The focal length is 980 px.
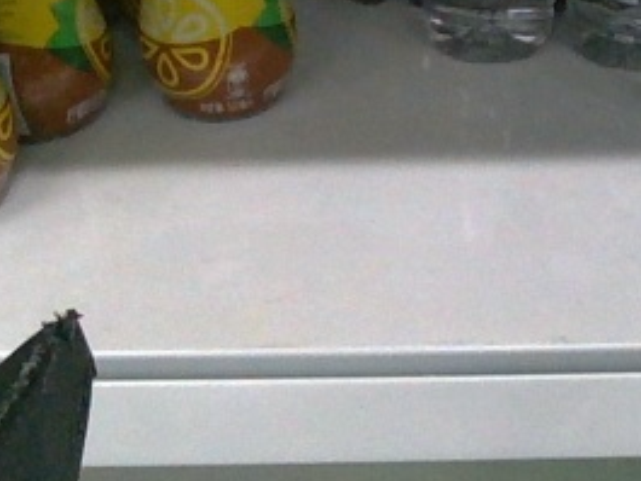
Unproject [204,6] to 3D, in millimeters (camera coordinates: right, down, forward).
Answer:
(-46, -94, 383)

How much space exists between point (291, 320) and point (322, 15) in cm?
23.9

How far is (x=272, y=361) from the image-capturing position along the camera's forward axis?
0.307 m

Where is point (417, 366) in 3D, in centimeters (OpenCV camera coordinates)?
(3.0, 3.9, 30.6)

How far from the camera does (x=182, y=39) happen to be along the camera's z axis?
0.392m

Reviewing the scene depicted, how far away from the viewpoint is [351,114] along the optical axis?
0.423 meters

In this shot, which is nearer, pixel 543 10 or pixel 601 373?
pixel 601 373

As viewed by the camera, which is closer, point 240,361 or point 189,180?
point 240,361

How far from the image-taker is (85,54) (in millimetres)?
401

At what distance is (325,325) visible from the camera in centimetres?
31.5

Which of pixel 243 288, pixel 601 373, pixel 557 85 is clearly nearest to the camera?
pixel 601 373

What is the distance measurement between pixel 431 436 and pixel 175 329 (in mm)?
88

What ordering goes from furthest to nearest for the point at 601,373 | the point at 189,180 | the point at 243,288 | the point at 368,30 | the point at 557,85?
the point at 368,30 → the point at 557,85 → the point at 189,180 → the point at 243,288 → the point at 601,373

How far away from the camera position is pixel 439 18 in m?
0.458

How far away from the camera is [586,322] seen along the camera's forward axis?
1.015ft

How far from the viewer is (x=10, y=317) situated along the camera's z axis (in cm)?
32.4

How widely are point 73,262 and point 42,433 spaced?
26.4 centimetres

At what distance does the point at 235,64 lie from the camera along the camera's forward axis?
397mm

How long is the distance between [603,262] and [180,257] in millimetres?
148

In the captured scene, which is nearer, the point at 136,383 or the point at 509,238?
the point at 136,383

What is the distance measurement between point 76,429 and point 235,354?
0.207 meters

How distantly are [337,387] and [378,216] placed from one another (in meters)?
0.083

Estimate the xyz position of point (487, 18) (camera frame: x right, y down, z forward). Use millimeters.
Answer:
(78, -104, 443)
